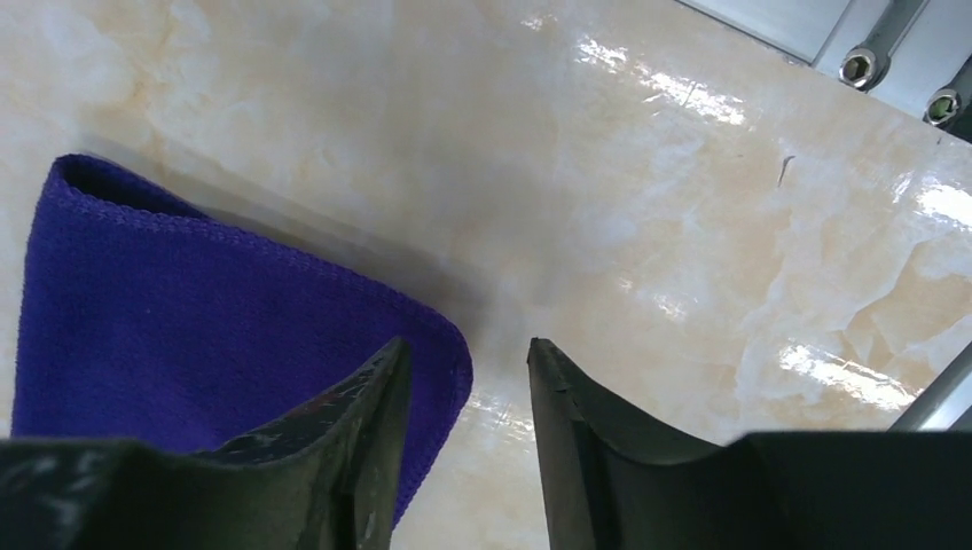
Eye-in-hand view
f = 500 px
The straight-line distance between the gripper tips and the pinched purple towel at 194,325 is 96 mm.
